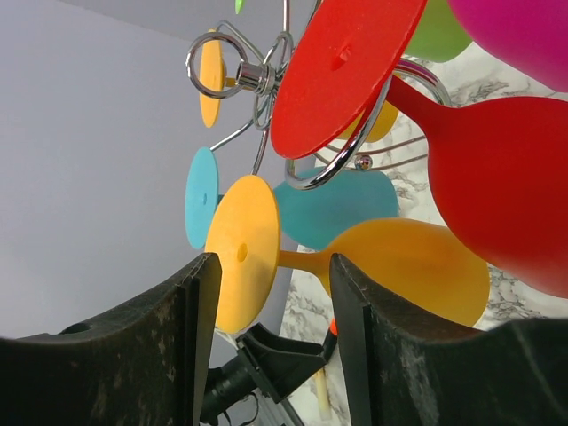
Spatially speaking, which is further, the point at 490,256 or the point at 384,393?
the point at 490,256

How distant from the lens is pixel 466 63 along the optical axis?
473 mm

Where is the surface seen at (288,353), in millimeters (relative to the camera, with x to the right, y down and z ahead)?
(3, 194, 488)

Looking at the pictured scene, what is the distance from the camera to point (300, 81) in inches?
4.99

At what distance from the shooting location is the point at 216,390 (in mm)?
508

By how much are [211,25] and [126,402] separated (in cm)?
71.0

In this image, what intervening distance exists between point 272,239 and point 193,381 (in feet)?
0.20

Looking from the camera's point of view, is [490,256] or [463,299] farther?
[463,299]

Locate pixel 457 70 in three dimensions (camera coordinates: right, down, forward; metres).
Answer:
(0.240, -0.204, 0.485)

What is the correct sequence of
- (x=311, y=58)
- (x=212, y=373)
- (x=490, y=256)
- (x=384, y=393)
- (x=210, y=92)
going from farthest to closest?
(x=212, y=373) → (x=210, y=92) → (x=490, y=256) → (x=311, y=58) → (x=384, y=393)

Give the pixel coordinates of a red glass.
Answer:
(498, 186)

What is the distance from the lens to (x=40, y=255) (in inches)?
26.34

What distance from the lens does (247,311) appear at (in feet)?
0.50

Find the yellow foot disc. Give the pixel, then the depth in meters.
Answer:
[241, 253], 0.167 meters

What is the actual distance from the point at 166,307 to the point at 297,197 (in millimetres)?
207

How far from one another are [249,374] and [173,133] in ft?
1.65

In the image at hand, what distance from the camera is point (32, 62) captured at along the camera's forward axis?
0.62m

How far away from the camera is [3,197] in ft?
2.07

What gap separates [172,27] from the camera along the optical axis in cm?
67.3
